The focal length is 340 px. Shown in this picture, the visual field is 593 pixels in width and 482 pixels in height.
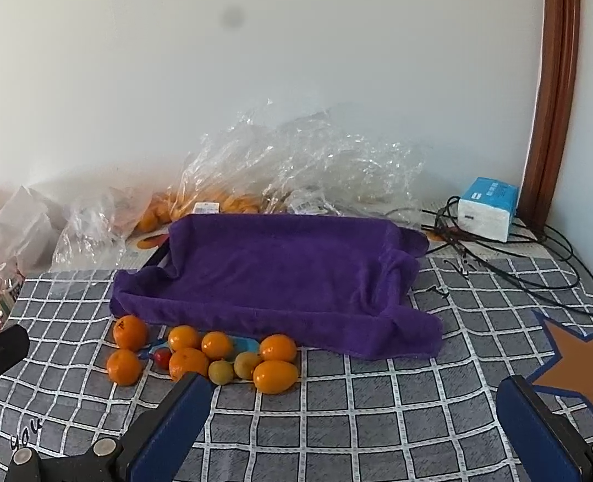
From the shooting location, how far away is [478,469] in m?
0.192

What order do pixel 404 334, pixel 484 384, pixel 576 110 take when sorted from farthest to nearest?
pixel 576 110 > pixel 404 334 > pixel 484 384

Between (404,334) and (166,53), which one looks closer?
(404,334)

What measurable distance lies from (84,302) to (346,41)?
0.589 m

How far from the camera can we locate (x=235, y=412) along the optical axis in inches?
10.91

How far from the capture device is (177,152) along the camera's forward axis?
0.634 m

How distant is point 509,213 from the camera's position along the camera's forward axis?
0.447m

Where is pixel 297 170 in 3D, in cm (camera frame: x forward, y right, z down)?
(57.6, 0.0, -12.1)

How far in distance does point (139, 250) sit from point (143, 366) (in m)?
0.268

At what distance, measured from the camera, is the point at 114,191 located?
0.577 m

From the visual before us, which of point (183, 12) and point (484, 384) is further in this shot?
point (183, 12)

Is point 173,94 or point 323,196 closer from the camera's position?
point 323,196

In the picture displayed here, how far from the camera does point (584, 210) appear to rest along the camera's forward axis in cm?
44.0

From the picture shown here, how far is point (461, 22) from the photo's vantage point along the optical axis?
1.529 ft

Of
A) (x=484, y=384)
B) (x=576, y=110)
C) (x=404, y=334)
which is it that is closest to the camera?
(x=484, y=384)

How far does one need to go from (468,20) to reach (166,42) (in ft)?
1.802

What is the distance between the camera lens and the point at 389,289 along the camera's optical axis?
35.8 centimetres

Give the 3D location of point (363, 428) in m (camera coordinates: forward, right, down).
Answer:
(0.251, 0.053, 0.158)

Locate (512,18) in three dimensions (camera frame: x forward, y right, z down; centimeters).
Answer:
(43.9, 37.5, -43.9)

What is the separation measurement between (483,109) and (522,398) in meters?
0.625

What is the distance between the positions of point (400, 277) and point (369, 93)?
1.171 ft

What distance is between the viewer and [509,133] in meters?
0.555

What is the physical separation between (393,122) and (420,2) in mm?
242
